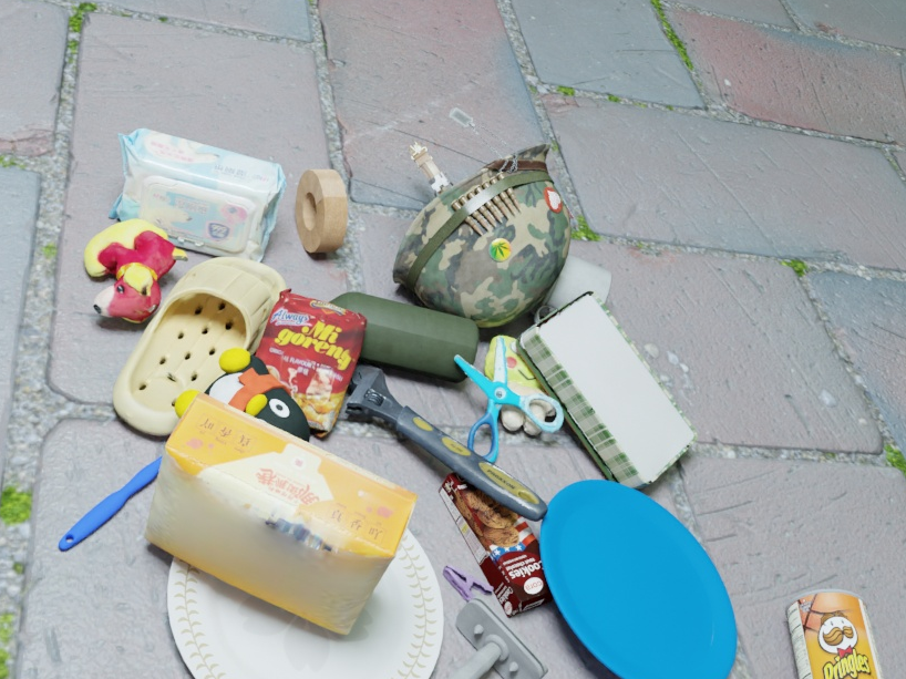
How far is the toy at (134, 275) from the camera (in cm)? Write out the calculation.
Endpoints: (136, 218), (136, 323)
True size ≈ 10.7 cm
Size in pixels = 323 - 218 = 105 px
Focal length ≈ 1020 px
Distance = focal length * true size / size in pixels = 1020 * 10.7 / 105 = 103.9 cm
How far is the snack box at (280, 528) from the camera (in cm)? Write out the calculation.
Endpoints: (161, 459), (387, 568)
True size ≈ 20.4 cm
Size in pixels = sqrt((387 - 161)^2 + (568 - 459)^2) = 251 px
Distance = focal length * true size / size in pixels = 1020 * 20.4 / 251 = 82.9 cm
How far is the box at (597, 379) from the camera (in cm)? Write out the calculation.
Endpoints: (551, 313), (663, 472)
True size ≈ 21.0 cm
Size in pixels = sqrt((663 - 551)^2 + (472 - 313)^2) = 194 px
Distance = focal length * true size / size in pixels = 1020 * 21.0 / 194 = 110.4 cm
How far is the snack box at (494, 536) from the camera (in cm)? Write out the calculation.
Endpoints: (452, 473), (525, 611)
True size ≈ 14.9 cm
Size in pixels = sqrt((525 - 452)^2 + (611 - 473)^2) = 156 px
Distance = focal length * true size / size in pixels = 1020 * 14.9 / 156 = 97.4 cm
